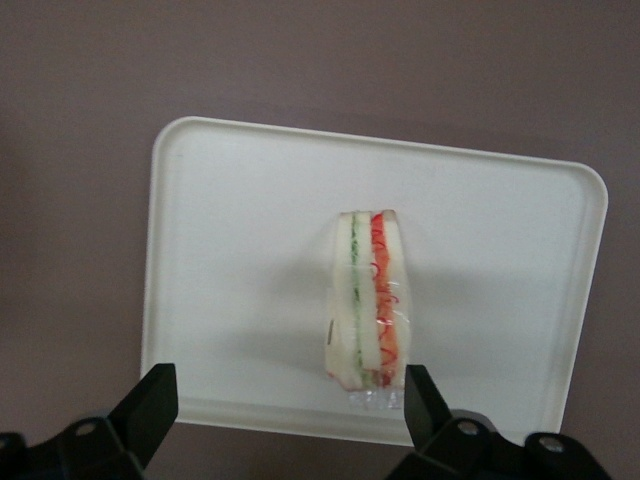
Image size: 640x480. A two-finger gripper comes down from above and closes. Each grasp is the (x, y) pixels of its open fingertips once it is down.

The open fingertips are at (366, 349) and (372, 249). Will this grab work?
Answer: No

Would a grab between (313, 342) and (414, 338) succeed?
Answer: Yes

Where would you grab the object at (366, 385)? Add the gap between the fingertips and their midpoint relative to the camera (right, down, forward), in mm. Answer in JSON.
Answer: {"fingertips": [[318, 295], [420, 305]], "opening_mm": 80, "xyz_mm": [36, 43, 304]}

